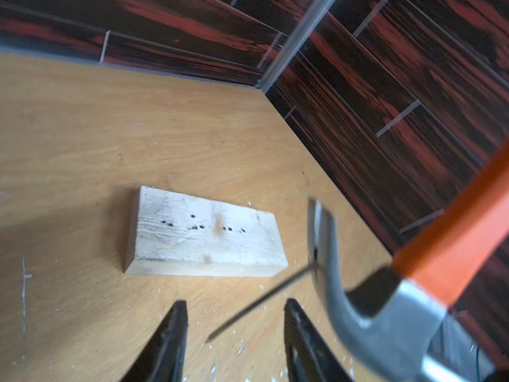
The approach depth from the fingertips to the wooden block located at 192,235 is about 137 millimeters.
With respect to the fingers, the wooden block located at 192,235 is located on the left.
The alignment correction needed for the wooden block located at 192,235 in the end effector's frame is 41 millimeters left and 79 millimeters down.
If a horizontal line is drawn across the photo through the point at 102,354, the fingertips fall above it.
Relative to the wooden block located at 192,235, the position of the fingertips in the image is lower.
